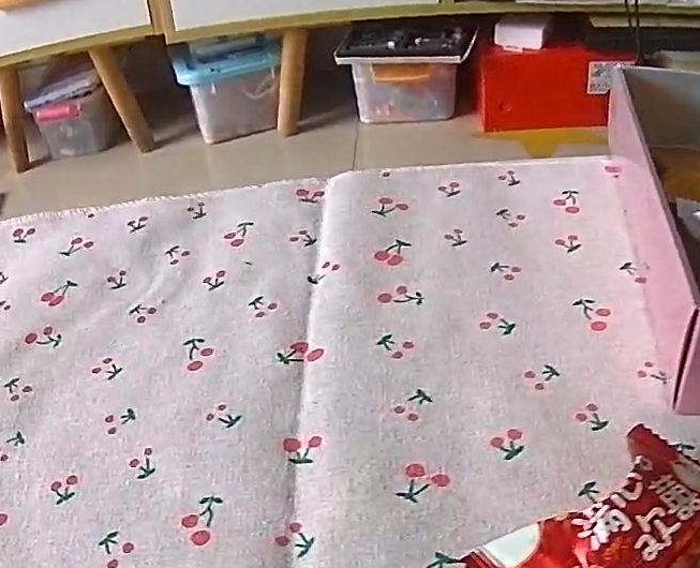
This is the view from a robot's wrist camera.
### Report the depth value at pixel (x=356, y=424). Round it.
10 inches

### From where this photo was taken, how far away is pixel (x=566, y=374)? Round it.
10 inches

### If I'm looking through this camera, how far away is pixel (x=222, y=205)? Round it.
15 inches

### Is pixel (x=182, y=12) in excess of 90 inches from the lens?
no

